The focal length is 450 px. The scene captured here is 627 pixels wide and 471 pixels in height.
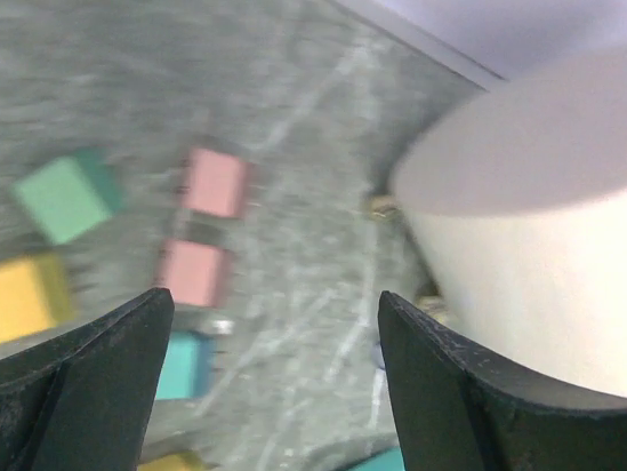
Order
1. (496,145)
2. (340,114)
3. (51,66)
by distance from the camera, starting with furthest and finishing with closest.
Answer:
(340,114) → (496,145) → (51,66)

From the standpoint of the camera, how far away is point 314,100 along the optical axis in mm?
370

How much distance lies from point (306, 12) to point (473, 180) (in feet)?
0.61

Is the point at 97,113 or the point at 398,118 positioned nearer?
the point at 97,113

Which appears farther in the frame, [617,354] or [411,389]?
[617,354]

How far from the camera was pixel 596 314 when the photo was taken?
28.3 centimetres

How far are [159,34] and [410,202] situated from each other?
210 millimetres

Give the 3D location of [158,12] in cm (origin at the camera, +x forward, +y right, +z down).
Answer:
(28.9, -10.1, -14.6)

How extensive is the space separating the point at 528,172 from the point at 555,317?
9.7 cm

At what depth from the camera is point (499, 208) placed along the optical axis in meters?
0.27

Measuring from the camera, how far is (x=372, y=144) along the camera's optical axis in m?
0.41

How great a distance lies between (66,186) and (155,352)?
152 mm

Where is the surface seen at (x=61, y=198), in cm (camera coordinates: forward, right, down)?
(24.0, -13.9, -2.0)

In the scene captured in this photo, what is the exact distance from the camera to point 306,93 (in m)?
0.36

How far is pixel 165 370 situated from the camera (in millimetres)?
279

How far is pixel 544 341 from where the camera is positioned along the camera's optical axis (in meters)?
0.32

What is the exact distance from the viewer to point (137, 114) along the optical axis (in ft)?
0.94

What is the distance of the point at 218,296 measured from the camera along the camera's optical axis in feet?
0.99

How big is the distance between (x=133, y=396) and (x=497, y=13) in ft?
1.51

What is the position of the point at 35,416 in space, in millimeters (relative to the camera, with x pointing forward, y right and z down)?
(69, -45, 29)

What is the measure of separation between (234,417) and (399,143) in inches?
11.29

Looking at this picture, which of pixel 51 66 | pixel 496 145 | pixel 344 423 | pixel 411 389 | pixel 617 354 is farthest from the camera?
pixel 344 423

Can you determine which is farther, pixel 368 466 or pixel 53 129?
pixel 368 466
